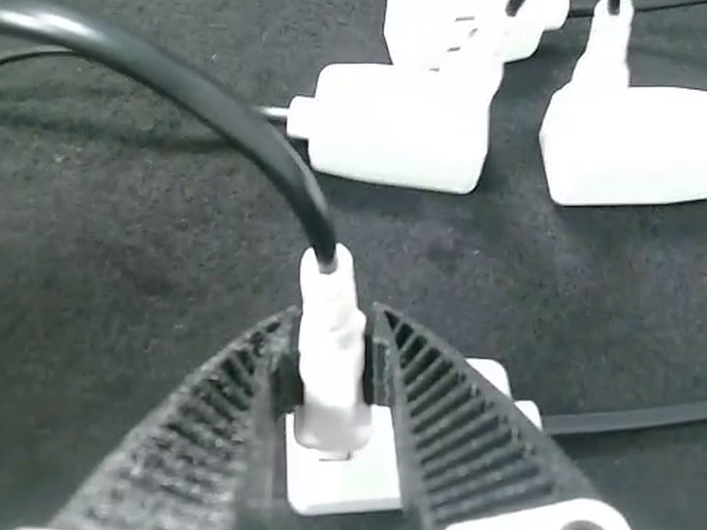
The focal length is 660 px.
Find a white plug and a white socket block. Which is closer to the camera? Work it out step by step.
White plug: at (328, 365), depth ≈ 11.4 cm
White socket block: at (348, 480), depth ≈ 14.1 cm
Compare the depths: 11.4 < 14.1
Answer: white plug
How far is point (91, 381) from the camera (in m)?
0.160
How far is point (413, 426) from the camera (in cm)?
9.6
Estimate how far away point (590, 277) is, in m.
0.179
